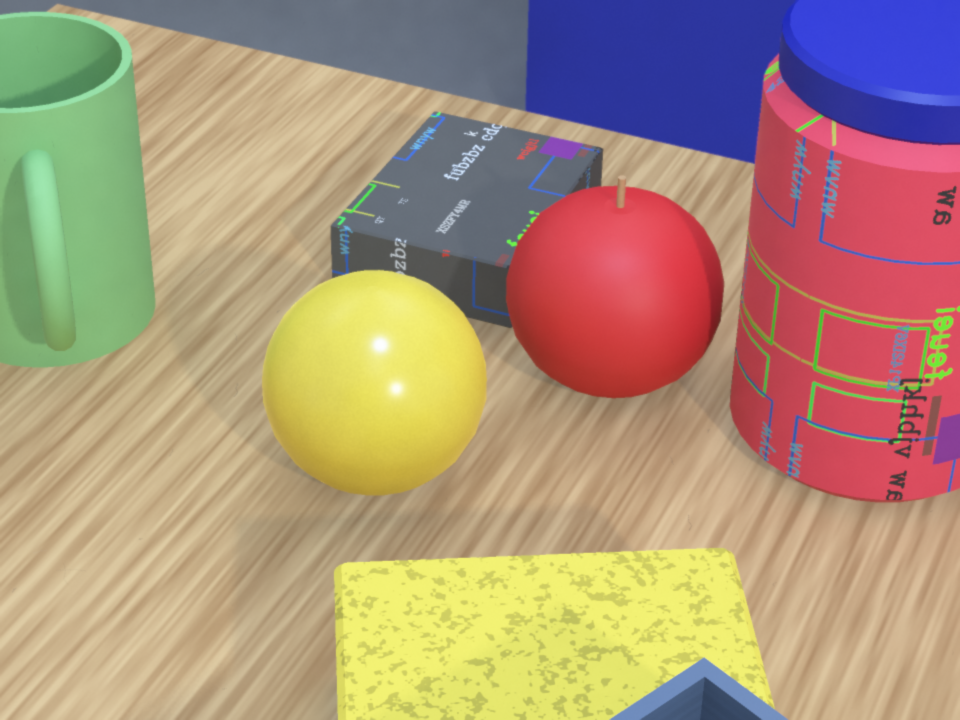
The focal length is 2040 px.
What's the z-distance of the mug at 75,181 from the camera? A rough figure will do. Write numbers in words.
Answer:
twenty-five inches
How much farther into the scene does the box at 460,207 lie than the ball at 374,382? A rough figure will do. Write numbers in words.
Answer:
five inches
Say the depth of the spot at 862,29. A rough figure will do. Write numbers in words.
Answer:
twenty-two inches
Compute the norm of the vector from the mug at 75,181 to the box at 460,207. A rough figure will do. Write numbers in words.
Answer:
five inches
